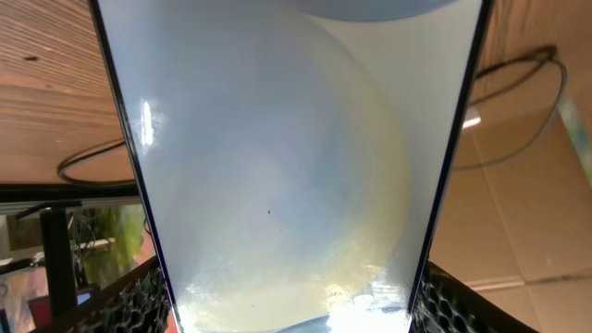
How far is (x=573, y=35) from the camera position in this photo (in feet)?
1.01

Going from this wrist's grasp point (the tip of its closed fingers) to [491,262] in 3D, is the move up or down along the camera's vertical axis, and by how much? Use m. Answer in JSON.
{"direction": "down", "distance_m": 0.237}

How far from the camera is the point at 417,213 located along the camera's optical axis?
7.8 centimetres

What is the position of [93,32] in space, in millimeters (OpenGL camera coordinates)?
(-94, 62, -137)

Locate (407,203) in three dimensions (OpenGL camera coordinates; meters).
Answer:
(0.028, -0.009, -0.077)

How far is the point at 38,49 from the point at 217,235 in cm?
13.6

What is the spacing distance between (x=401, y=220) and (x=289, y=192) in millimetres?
30

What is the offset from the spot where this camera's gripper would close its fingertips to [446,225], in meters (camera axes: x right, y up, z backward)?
(0.450, -0.142, -0.805)

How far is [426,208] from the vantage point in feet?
0.25

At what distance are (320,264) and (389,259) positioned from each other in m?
0.02

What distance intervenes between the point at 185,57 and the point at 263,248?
0.05m

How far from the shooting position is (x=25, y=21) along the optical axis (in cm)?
12.2

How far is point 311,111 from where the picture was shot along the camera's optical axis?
67 mm

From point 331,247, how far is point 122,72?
0.214 ft

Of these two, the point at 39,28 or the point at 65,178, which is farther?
the point at 65,178

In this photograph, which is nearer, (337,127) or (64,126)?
(337,127)

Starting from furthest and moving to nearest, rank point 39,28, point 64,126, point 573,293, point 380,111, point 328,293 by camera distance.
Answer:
1. point 573,293
2. point 64,126
3. point 39,28
4. point 328,293
5. point 380,111

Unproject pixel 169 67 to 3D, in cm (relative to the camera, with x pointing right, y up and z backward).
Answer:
(-2.7, 2.1, -6.3)

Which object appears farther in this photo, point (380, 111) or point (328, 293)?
point (328, 293)

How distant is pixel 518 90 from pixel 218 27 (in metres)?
0.58

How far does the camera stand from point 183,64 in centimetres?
6.3

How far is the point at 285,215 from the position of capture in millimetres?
78

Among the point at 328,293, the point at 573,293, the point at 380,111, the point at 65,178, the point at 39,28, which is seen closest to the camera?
the point at 380,111

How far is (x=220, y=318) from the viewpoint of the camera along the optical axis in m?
0.09

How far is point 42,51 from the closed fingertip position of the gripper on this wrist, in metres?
0.15

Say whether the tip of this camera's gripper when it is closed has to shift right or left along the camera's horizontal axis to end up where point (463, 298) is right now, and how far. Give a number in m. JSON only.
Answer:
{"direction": "right", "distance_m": 0.039}

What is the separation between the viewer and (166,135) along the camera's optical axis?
6.9 centimetres
